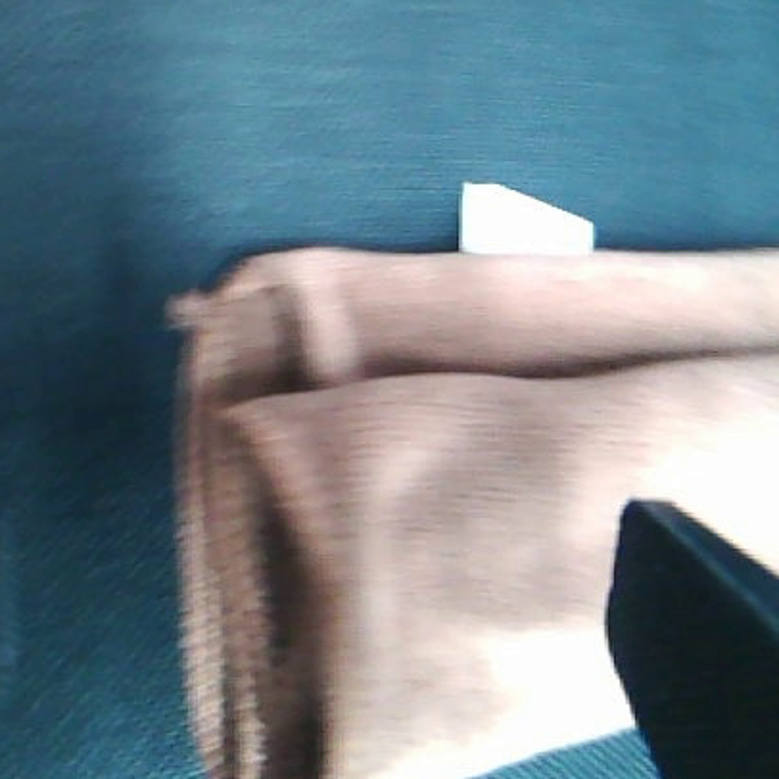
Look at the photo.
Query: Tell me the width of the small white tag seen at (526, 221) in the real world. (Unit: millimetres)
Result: 12 millimetres
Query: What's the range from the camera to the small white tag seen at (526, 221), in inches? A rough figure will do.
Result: 8 inches
